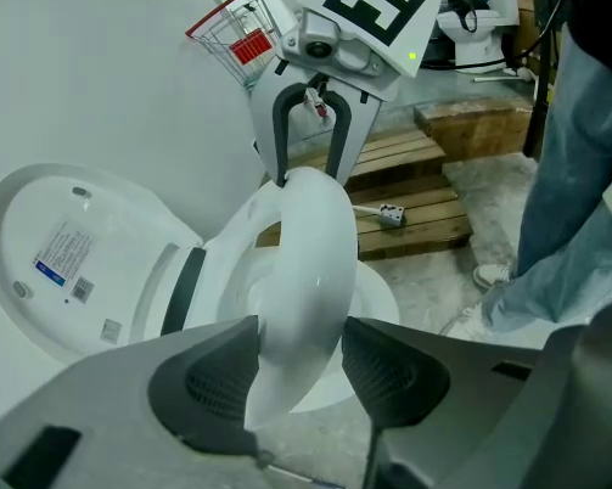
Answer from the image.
Q: The point at 293,313 and the point at 191,130: distance, in cm?
A: Roughly 92.7 centimetres.
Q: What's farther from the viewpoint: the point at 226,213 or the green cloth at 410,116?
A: This image doesn't seem to have a green cloth in it.
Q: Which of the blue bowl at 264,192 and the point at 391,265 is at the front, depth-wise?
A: No blue bowl in view, so I can't say.
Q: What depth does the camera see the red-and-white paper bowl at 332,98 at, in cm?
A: I don't see a red-and-white paper bowl.
